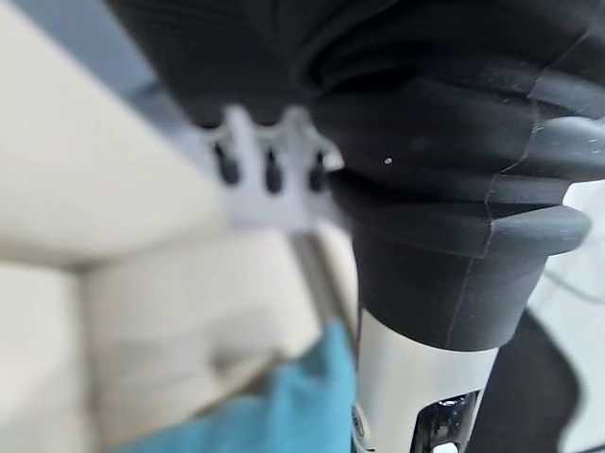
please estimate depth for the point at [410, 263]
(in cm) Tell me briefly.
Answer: The estimated depth of the point at [410, 263] from the camera is 7.8 cm.
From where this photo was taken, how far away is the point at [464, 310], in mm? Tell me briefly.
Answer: Along the camera's viewing axis, the point at [464, 310] is 80 mm out.
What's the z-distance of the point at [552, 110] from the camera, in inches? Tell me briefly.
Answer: Looking through the camera, the point at [552, 110] is about 2.2 in away.
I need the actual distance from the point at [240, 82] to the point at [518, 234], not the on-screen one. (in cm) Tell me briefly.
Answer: The point at [518, 234] lies at a distance from the point at [240, 82] of about 7.7 cm.
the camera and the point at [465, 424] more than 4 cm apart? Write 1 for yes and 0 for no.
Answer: 1
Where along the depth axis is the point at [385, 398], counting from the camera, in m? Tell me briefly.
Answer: From the viewpoint of this photo, the point at [385, 398] is 0.100 m away.
